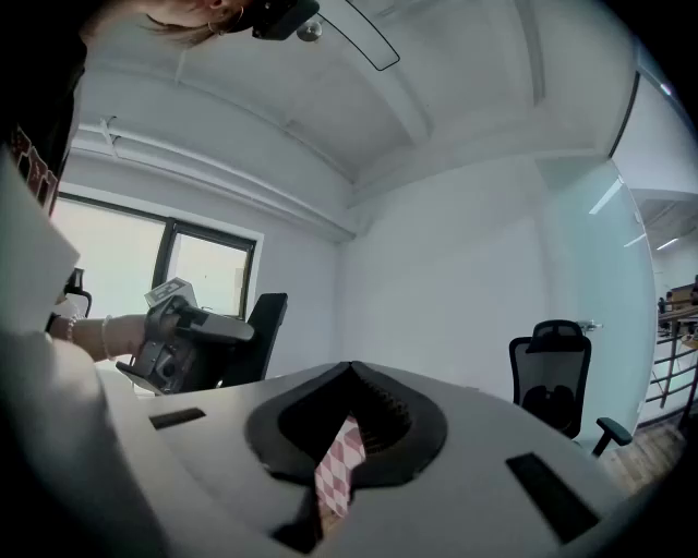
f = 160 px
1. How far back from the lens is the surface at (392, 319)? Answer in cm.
Approximately 159.1 centimetres.
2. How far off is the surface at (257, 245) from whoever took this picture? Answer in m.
Approximately 1.683 metres.
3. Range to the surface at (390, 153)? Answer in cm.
Approximately 199.6 centimetres.
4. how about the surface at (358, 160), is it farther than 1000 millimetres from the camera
Yes.
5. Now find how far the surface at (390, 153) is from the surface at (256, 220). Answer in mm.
Approximately 2029 millimetres.
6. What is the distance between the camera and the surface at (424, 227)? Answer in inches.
Approximately 58.2 inches.
